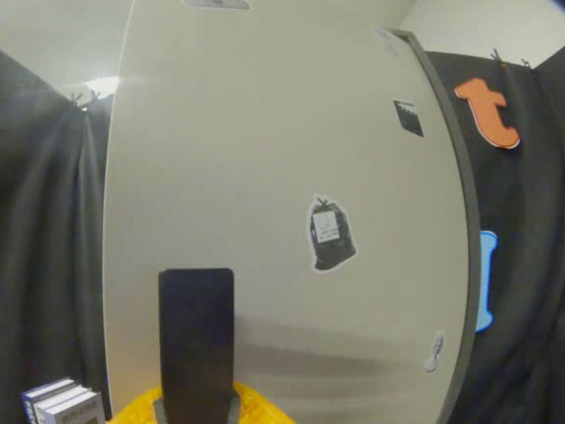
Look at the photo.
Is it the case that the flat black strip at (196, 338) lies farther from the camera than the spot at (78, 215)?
Nope.
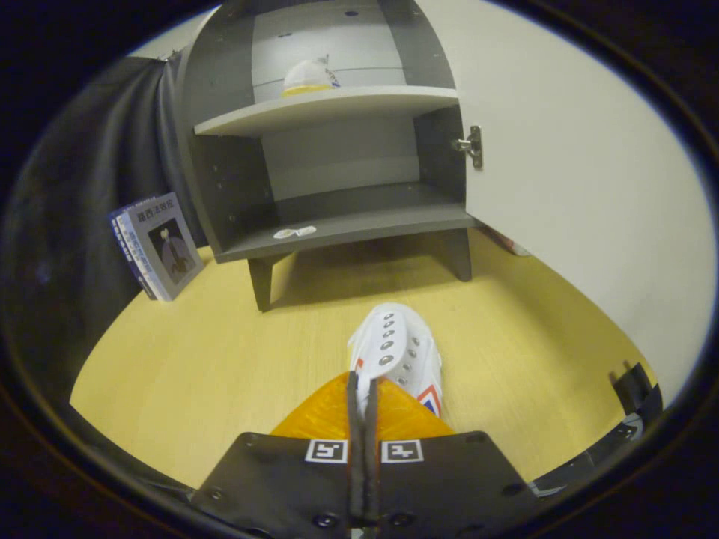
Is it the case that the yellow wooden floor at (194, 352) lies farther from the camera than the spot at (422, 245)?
Nope.
